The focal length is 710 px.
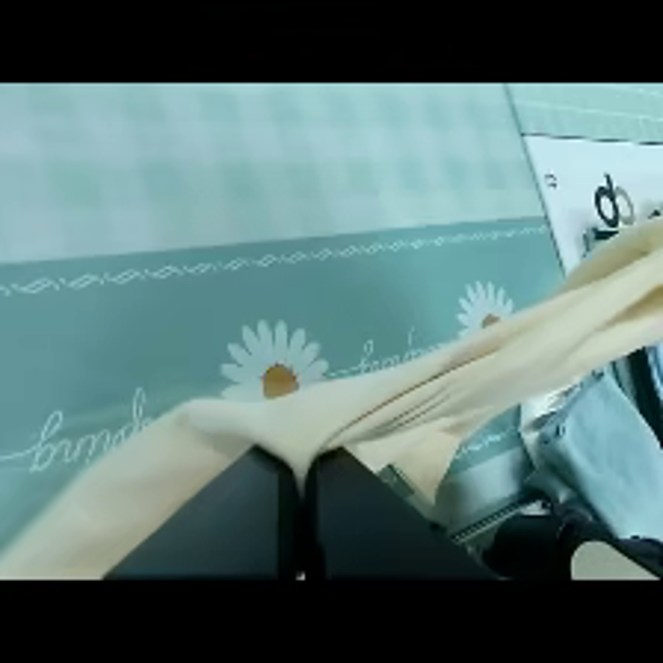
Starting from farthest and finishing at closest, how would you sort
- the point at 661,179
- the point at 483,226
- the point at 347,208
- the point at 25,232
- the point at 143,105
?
the point at 661,179 > the point at 483,226 > the point at 347,208 > the point at 143,105 > the point at 25,232

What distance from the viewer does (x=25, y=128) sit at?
0.536 meters

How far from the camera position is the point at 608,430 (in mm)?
799

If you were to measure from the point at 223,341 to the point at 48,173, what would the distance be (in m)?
0.187

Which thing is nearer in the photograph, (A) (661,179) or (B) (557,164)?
(B) (557,164)

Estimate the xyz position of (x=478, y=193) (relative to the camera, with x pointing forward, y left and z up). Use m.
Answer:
(0.849, -0.202, 0.178)

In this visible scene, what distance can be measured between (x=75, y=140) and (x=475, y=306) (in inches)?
17.84

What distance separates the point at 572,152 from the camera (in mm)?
1004

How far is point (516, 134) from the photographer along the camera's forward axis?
0.928 meters

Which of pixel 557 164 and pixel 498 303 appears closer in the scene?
pixel 498 303

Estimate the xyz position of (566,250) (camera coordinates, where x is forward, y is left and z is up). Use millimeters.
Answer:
(937, -340, 122)

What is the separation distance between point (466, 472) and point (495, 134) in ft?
1.443

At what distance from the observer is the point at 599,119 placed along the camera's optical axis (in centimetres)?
107.2

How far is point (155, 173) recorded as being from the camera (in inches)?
23.33

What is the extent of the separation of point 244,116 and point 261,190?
0.245 ft

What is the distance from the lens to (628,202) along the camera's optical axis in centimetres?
106.9

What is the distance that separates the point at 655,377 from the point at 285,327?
556 mm

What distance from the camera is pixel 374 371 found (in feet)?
2.236

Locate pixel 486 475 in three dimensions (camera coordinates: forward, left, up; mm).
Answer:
(746, -186, -139)

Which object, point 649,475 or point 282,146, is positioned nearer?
point 282,146

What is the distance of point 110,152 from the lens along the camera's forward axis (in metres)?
0.573

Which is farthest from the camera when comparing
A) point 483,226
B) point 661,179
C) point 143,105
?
point 661,179

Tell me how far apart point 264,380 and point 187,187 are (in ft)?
0.581
